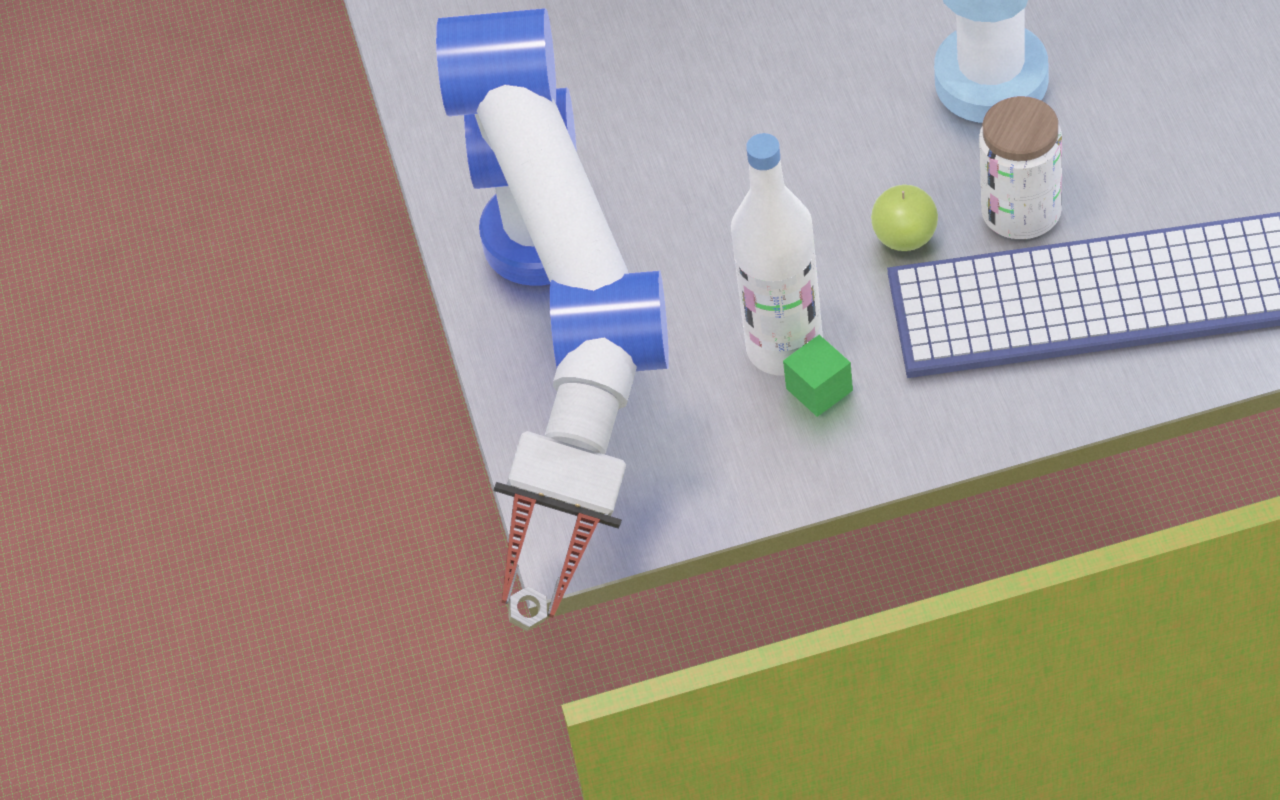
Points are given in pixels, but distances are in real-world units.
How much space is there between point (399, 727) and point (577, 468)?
99.5 cm

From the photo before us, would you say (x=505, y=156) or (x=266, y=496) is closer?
(x=505, y=156)

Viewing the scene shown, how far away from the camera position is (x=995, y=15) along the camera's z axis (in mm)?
3192

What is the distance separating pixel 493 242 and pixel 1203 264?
0.701 metres

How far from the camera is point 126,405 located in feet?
13.545

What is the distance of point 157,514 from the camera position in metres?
4.024

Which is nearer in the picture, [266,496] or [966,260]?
[966,260]

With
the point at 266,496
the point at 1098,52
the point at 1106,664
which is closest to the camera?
the point at 1106,664

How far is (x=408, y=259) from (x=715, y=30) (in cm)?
90.4

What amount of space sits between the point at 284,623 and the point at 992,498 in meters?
0.867

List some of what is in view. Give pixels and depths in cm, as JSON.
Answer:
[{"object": "bottle", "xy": [774, 262], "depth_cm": 301.1}, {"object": "cube", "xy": [818, 375], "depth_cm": 309.4}]

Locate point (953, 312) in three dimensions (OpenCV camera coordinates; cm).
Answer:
(30.5, -8.5, 315.8)

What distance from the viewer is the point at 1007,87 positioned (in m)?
3.295

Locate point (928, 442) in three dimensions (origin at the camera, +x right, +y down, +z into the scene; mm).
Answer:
(275, 41, 3092)

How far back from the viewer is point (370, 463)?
4.036 meters

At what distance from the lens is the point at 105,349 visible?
4185 millimetres

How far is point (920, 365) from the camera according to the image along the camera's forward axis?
3.128 meters

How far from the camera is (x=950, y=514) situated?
3905 mm
